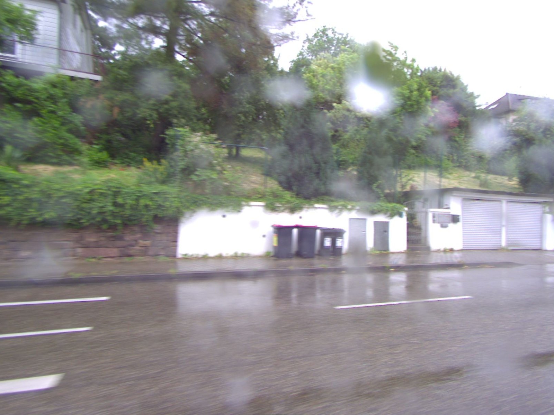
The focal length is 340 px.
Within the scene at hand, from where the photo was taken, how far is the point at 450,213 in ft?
47.5

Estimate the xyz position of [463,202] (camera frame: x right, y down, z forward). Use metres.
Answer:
(8.11, -0.21, 14.76)

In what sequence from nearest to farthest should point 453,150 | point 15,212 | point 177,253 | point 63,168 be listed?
1. point 15,212
2. point 177,253
3. point 63,168
4. point 453,150

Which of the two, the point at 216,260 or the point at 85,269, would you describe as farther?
the point at 216,260

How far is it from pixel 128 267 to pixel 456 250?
12796 millimetres

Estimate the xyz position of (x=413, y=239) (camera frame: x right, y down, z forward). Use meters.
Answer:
(5.84, 1.33, 14.54)

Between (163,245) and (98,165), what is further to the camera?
(98,165)

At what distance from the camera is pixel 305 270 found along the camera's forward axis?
9.19 meters

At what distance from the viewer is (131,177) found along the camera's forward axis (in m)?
11.3

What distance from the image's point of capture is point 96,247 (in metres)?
9.38

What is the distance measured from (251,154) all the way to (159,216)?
18282 mm

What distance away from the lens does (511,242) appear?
15.8 metres

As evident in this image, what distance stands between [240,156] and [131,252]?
55.1 ft

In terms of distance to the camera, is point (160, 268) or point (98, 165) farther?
point (98, 165)

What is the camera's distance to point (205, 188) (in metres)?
10.6

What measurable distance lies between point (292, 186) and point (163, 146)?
7.15m

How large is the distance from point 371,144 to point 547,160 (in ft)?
33.6

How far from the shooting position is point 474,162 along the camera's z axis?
3547 cm

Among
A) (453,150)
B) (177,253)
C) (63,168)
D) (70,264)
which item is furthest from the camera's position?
(453,150)

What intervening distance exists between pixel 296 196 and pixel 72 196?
6.84 m

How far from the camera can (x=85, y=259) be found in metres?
9.16

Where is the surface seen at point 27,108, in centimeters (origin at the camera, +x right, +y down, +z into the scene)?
(-886, -338, 1216)

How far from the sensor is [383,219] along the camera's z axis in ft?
43.2
